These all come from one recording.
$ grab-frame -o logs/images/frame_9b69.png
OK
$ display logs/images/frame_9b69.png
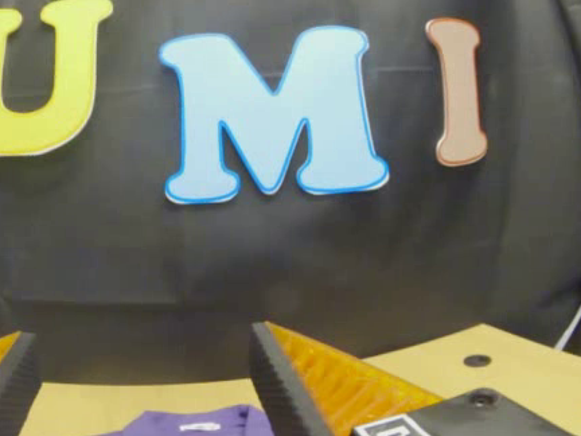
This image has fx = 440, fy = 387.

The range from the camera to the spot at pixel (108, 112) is 21.9 inches.
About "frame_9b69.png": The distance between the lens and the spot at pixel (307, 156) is 25.6 inches.
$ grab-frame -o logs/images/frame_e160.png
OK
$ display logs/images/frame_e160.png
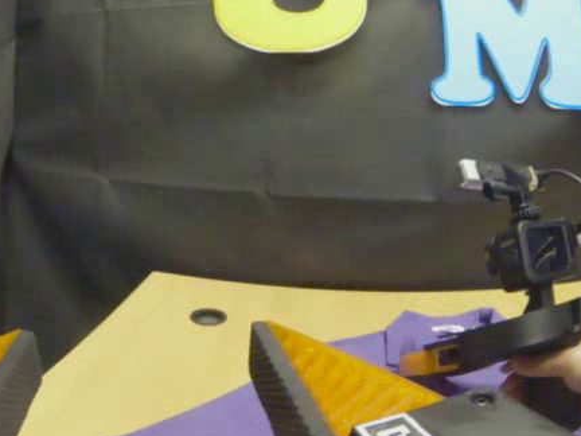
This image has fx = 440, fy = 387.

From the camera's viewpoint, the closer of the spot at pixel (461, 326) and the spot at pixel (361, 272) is the spot at pixel (461, 326).
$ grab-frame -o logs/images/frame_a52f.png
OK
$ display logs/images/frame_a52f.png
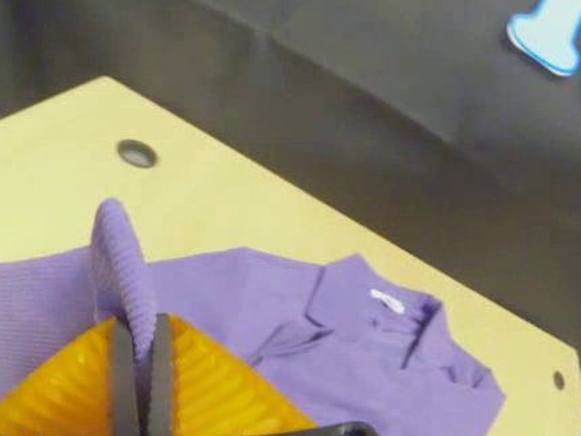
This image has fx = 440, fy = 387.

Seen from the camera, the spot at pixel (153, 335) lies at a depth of 5.0 inches.
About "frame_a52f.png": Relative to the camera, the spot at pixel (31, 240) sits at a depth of 13.0 inches.
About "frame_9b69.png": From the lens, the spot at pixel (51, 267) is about 22.2 inches away.
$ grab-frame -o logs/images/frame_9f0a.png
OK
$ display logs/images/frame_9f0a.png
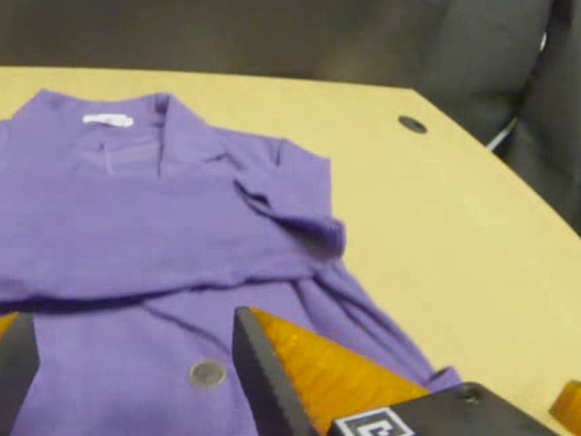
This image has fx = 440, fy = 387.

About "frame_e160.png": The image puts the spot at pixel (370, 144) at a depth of 27.6 inches.
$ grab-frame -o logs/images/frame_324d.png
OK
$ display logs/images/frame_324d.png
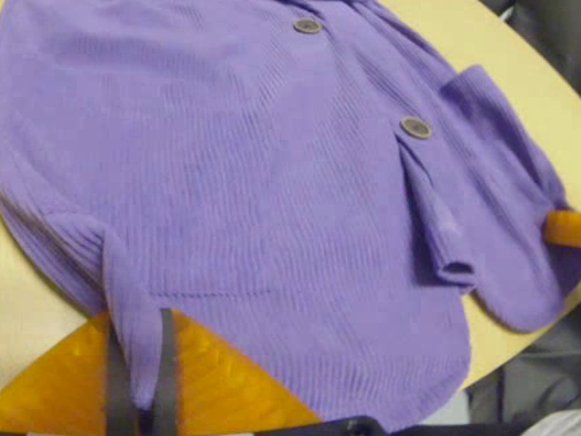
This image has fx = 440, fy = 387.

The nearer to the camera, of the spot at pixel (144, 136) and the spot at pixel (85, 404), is the spot at pixel (85, 404).
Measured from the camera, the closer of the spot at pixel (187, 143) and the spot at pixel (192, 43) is the spot at pixel (187, 143).
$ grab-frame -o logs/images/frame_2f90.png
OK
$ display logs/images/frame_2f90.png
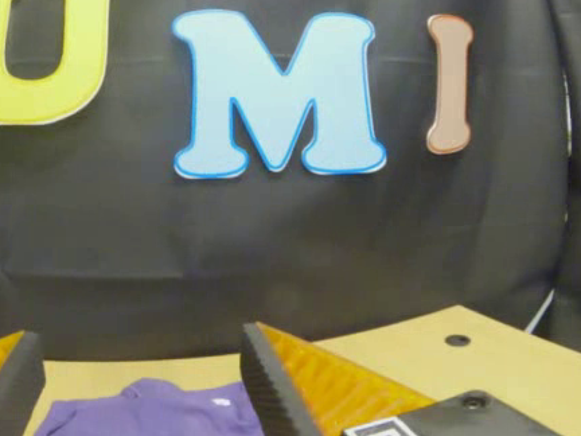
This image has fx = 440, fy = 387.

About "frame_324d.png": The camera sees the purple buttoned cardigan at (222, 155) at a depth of 8.2 inches.
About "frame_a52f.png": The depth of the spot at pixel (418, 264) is 27.8 inches.
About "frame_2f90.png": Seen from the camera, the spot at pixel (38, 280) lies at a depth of 24.2 inches.
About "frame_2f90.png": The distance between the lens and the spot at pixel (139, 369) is 26.9 inches.
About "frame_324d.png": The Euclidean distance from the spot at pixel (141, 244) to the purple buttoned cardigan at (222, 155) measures 2.7 inches.
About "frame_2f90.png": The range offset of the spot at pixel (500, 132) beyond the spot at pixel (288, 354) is 30.8 inches.
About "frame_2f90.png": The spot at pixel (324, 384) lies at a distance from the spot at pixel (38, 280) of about 25.7 inches.
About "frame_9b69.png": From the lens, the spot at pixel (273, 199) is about 25.4 inches away.
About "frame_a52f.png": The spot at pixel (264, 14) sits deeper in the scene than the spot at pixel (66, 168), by 5.5 inches.
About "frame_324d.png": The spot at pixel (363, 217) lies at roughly 8.6 inches from the camera.
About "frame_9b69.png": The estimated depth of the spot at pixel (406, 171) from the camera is 28.3 inches.
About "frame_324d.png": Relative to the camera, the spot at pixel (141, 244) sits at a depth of 6.6 inches.
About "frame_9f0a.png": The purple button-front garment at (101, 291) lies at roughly 9.7 inches from the camera.
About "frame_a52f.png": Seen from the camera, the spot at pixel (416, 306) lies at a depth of 21.7 inches.
